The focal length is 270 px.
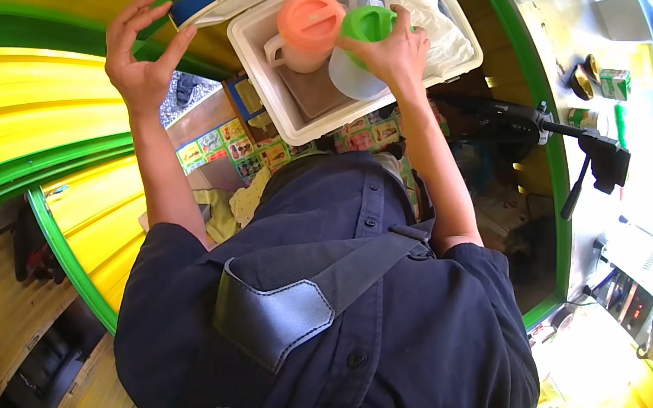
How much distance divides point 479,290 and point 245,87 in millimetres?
598

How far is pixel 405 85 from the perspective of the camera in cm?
31.7

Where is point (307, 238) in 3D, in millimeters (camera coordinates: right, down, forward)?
(-18, 32, 248)

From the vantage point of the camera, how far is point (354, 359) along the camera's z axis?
0.154m

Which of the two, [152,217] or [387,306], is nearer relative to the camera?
[387,306]

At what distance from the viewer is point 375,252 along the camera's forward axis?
245mm

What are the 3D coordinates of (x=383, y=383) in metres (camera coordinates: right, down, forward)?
(0.037, 0.116, 0.140)

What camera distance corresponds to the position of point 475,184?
1302 millimetres

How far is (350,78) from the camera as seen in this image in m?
0.455

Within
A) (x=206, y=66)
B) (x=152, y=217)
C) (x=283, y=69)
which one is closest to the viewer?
(x=152, y=217)

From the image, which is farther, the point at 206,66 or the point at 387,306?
the point at 206,66

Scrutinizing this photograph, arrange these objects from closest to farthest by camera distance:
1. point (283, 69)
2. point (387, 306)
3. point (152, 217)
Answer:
point (387, 306) → point (152, 217) → point (283, 69)

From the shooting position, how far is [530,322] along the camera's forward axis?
652mm

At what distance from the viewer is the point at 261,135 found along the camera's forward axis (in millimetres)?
857

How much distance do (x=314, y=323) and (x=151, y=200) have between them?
0.971 ft

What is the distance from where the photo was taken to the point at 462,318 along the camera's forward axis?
18.7cm

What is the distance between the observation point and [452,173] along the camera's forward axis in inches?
13.32

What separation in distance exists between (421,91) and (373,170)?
136 millimetres

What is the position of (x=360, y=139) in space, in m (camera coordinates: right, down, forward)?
(0.172, -0.320, 1.304)

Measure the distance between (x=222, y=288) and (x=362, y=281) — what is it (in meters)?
0.110

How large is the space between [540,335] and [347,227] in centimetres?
95.8

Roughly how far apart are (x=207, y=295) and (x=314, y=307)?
0.088 m
